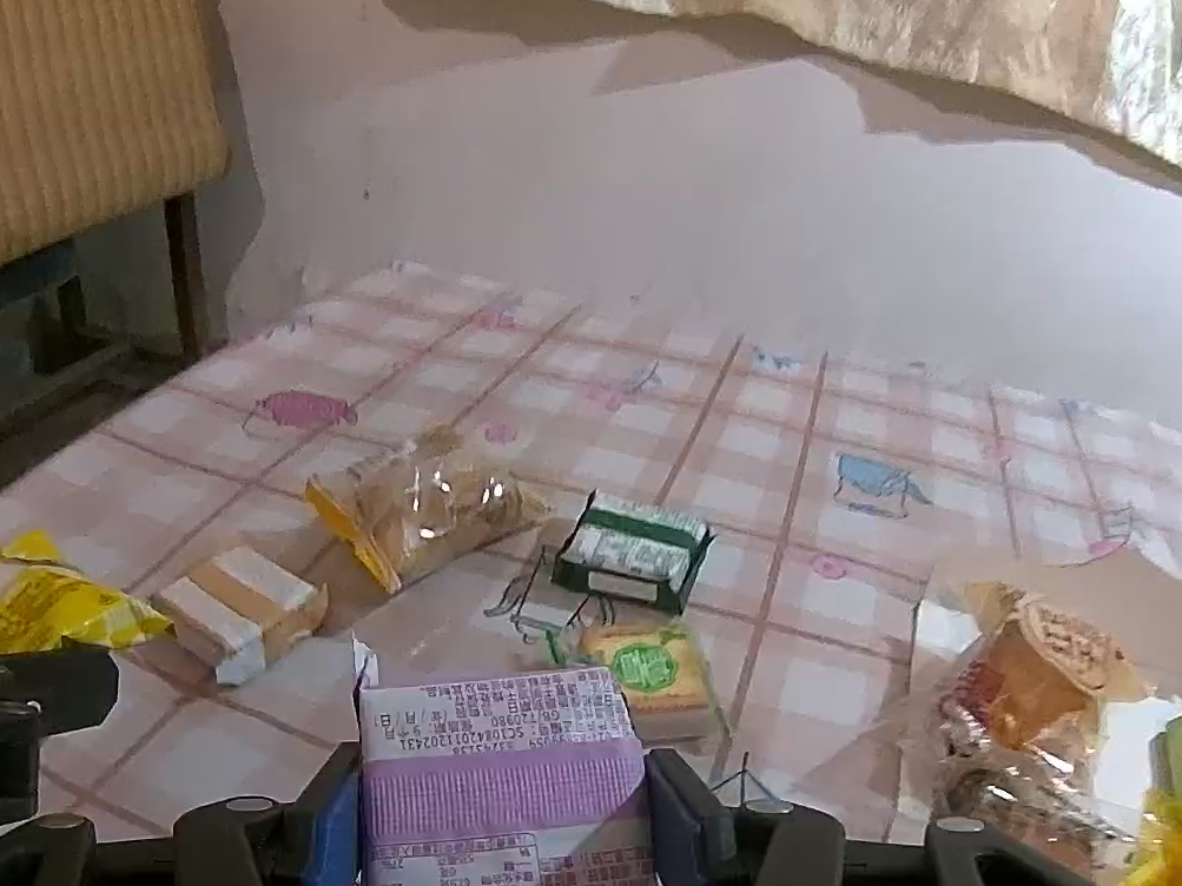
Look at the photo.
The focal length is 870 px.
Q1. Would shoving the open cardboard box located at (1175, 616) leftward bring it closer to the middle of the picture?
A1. Yes

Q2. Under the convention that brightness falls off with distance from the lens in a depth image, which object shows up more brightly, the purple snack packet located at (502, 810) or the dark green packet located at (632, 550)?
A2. The purple snack packet

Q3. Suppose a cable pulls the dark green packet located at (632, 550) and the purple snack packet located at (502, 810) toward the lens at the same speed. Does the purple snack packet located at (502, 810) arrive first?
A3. Yes

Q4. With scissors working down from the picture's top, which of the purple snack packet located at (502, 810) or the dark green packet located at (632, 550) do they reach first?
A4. The dark green packet

